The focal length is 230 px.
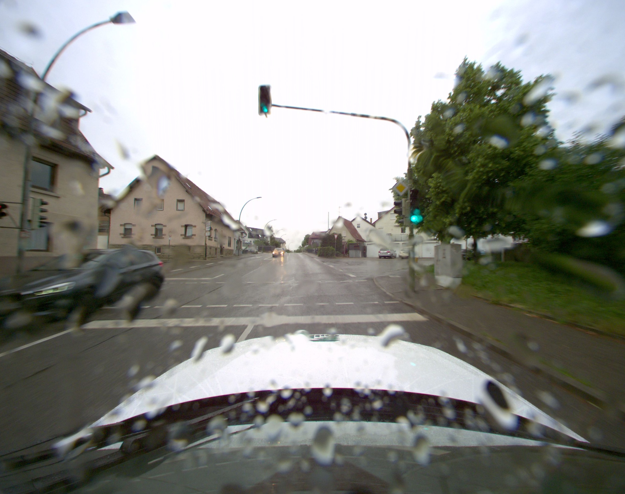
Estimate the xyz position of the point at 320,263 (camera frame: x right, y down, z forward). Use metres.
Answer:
(0.36, 1.64, 21.95)

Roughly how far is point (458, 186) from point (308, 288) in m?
7.67

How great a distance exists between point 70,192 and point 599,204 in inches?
717

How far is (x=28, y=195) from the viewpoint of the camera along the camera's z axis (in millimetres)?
9120

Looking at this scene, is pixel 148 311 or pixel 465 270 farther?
pixel 465 270

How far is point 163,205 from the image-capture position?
30.7 metres

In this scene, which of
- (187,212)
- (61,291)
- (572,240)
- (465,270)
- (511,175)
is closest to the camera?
(61,291)

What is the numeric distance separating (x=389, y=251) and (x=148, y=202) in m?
29.6

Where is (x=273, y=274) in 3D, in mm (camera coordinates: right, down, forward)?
(-2568, 1642, 13693)

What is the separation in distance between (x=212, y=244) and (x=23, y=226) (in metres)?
20.4

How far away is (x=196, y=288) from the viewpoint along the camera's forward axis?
8809mm

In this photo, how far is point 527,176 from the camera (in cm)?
673

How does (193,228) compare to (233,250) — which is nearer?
(193,228)

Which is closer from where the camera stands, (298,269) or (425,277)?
(425,277)

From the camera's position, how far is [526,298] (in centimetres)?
540

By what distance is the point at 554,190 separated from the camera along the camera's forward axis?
6336 mm

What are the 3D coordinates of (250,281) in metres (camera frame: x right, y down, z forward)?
(-2.98, 1.61, 10.54)

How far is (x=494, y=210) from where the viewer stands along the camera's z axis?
29.9 ft

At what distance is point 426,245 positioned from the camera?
35.0 m

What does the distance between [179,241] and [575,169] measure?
2995 centimetres

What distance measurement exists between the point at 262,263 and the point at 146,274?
1421 centimetres

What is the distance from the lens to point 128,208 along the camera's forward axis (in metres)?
26.0

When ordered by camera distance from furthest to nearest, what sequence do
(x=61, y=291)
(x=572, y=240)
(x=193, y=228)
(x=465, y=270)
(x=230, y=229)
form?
(x=230, y=229) → (x=193, y=228) → (x=465, y=270) → (x=572, y=240) → (x=61, y=291)
